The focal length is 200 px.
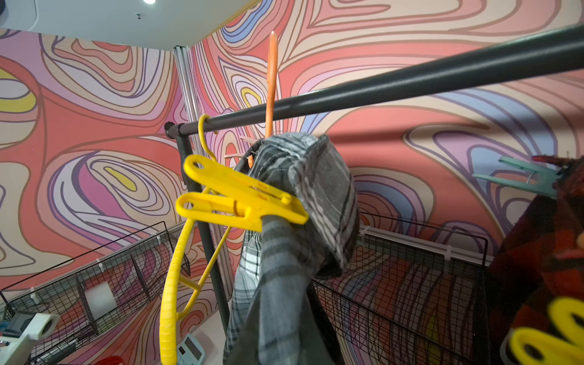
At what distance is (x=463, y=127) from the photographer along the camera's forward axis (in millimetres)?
309

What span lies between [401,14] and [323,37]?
0.14 metres

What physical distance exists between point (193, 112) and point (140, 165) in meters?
0.24

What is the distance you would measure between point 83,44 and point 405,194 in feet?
2.81

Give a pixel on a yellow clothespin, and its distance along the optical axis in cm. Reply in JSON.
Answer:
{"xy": [240, 202], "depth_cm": 8.3}

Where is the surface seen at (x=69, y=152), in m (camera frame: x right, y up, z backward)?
(-0.560, 0.073, -0.538)

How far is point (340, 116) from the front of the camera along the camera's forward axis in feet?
1.42

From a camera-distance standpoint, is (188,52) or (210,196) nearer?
(210,196)

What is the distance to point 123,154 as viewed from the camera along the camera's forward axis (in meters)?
0.62

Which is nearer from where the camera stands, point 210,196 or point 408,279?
point 210,196

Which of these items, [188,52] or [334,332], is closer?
[334,332]

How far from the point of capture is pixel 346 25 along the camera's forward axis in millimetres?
387

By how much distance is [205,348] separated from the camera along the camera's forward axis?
0.71 metres

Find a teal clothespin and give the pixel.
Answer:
(545,181)

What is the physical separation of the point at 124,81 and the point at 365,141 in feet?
2.29

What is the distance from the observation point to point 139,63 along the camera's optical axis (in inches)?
24.83

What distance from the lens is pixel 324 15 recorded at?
40.9 centimetres

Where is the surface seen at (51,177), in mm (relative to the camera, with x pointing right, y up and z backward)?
(-586, 12, -517)

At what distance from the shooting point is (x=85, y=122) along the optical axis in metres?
0.55
